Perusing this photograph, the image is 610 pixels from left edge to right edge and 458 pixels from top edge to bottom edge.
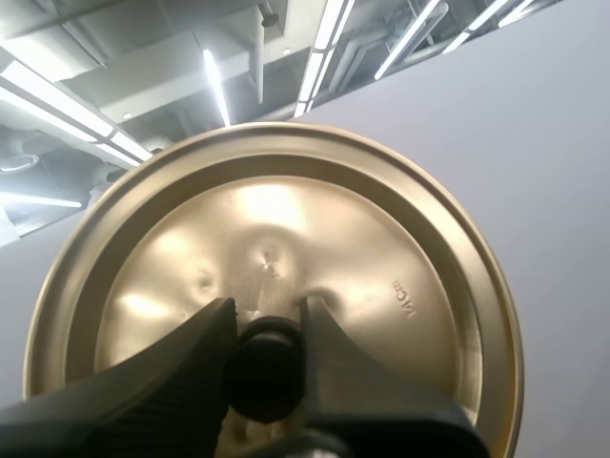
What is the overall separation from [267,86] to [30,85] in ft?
6.446

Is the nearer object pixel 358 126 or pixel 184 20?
pixel 358 126

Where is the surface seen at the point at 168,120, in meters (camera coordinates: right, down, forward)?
(-1.258, -0.941, 3.236)

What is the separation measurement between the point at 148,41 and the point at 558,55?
2308 mm

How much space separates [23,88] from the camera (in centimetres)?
169.6

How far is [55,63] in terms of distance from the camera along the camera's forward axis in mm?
2033

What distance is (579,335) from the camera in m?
0.446

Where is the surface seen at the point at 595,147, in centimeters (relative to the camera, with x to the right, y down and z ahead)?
(35.2, -10.0, 45.5)

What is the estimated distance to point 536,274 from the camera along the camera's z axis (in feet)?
1.429

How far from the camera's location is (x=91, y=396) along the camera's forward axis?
2.48 inches

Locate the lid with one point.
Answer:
[324,230]

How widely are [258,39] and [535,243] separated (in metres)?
2.672

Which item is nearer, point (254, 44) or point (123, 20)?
point (123, 20)

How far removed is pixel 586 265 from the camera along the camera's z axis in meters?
0.446

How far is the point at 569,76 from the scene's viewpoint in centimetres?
45.8

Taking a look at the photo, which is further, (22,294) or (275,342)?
(22,294)

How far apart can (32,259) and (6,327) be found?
0.087 m

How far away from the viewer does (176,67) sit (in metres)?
2.548
